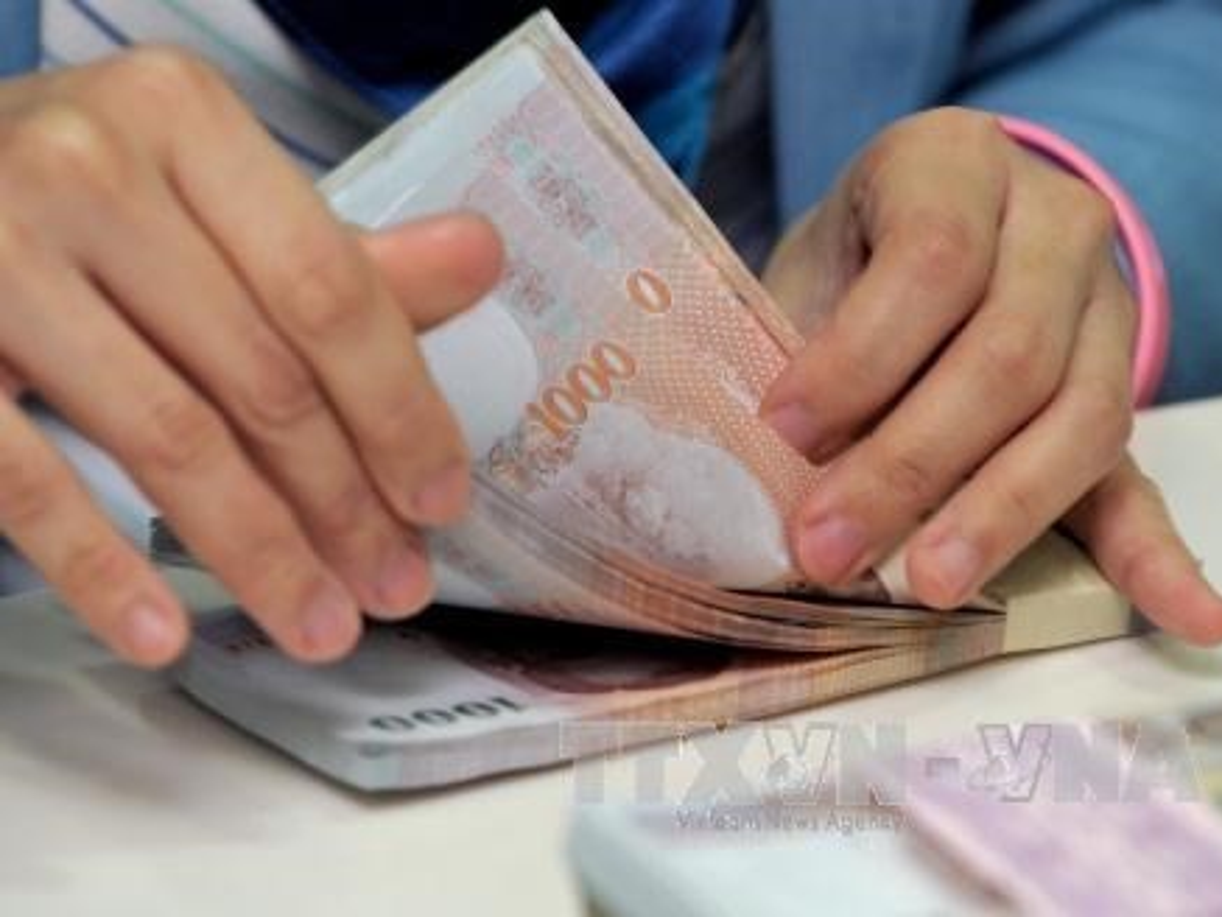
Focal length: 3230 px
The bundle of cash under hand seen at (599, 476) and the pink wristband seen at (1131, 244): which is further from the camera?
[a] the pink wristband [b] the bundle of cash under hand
[a] the pink wristband
